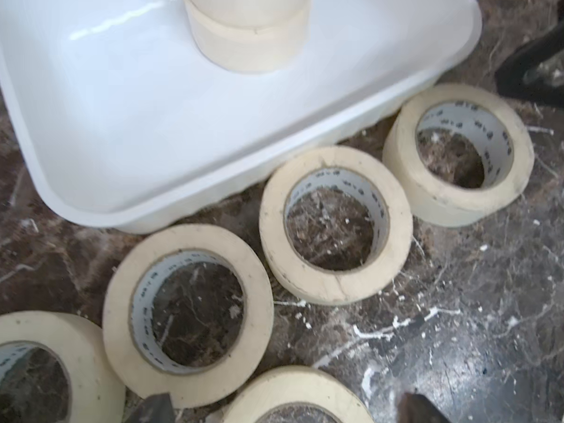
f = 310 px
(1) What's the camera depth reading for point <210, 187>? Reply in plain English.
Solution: The distance between the camera and point <210, 187> comes out to 20.6 centimetres.
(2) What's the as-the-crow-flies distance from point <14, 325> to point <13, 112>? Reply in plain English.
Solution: The vector from point <14, 325> to point <13, 112> has a length of 13.4 centimetres.
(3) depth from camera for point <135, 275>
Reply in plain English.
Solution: In this image, the depth of point <135, 275> is roughly 22.1 centimetres.
